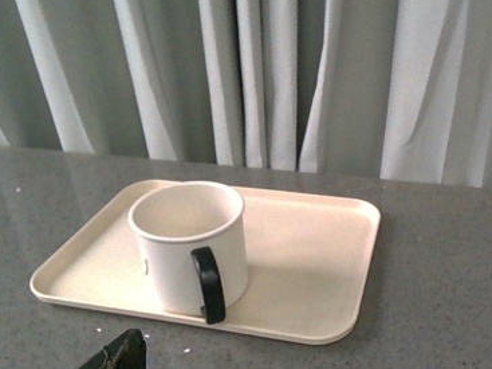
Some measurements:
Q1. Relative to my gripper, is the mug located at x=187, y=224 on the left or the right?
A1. left

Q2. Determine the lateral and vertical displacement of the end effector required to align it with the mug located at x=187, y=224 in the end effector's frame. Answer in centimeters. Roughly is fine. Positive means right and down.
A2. (-14, 18)

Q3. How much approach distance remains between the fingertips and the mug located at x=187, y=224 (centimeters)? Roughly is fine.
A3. 35

